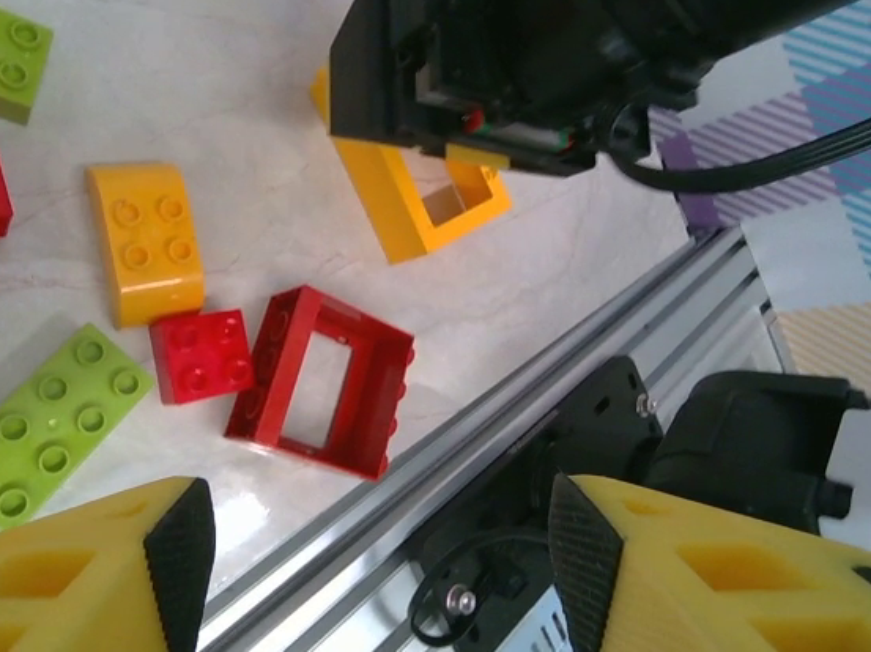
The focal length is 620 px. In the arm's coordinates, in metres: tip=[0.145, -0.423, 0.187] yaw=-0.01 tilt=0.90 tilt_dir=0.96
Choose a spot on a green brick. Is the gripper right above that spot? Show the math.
Green brick: pixel (55, 419)
Spot straight below the gripper: (111, 464)
Error right in the image ≈ -0.023 m
Error up in the image ≈ 0.016 m
Image right, in the arm's axes = (cos(yaw), sin(yaw)) = (cos(-0.01), sin(-0.01)) = (1.000, -0.010)
Image up, in the arm's axes = (-sin(yaw), cos(yaw)) = (0.010, 1.000)
Move = error right × image right + error up × image up = -0.023 × (1.000, -0.010) + 0.016 × (0.010, 1.000) = (-0.023, 0.016) m
Goal = tip + move = (0.145, -0.423) + (-0.023, 0.016) = (0.122, -0.407) m
Length of the move = √((-0.023)² + 0.016²) = 0.028 m
Lined up (within 0.02 m)? 0.028 ≥ 0.02, so no
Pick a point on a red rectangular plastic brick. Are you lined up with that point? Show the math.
Red rectangular plastic brick: pixel (363, 427)
Spot straight below the gripper: (111, 464)
Error right in the image ≈ 0.100 m
Error up in the image ≈ 0.014 m
Image right, in the arm's axes = (cos(yaw), sin(yaw)) = (cos(-0.01), sin(-0.01)) = (1.000, -0.010)
Image up, in the arm's axes = (-sin(yaw), cos(yaw)) = (0.010, 1.000)
Move = error right × image right + error up × image up = 0.100 × (1.000, -0.010) + 0.014 × (0.010, 1.000) = (0.100, 0.013) m
Goal = tip + move = (0.145, -0.423) + (0.100, 0.013) = (0.245, -0.410) m
Length of the move = √(0.100² + 0.013²) = 0.101 m
Lined up (within 0.02 m)? 0.101 ≥ 0.02, so no
